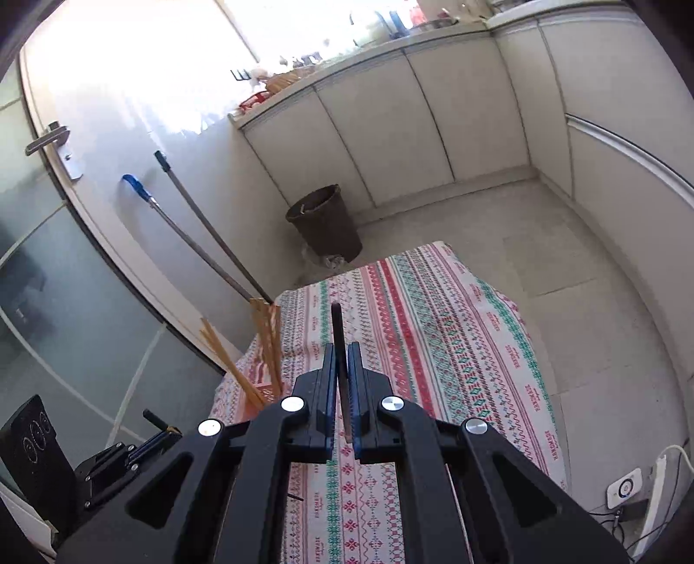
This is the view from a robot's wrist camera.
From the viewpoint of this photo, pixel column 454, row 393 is 31.9 cm away.
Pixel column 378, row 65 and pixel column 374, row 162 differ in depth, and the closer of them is pixel column 378, row 65.
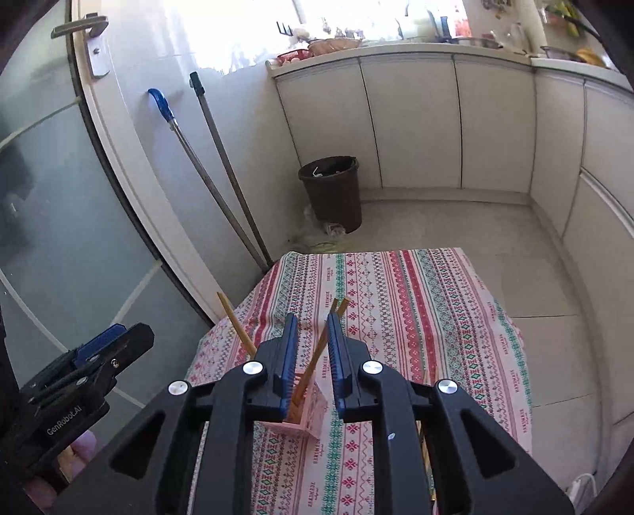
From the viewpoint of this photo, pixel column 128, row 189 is 32.0 cm away.
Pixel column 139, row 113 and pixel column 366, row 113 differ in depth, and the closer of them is pixel column 139, row 113.
